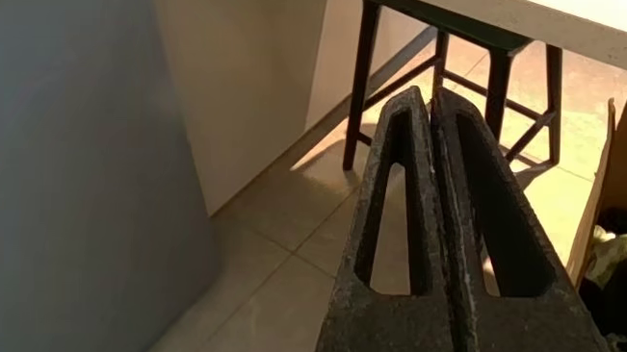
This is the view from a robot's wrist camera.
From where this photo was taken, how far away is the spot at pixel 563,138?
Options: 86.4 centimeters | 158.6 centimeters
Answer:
158.6 centimeters
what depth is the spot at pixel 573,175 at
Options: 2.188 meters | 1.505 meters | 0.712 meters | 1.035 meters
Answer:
1.505 meters
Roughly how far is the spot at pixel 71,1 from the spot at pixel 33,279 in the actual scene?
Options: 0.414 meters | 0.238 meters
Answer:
0.414 meters
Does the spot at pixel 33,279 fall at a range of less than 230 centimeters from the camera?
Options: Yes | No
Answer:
Yes
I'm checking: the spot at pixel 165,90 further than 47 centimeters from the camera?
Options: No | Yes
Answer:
Yes
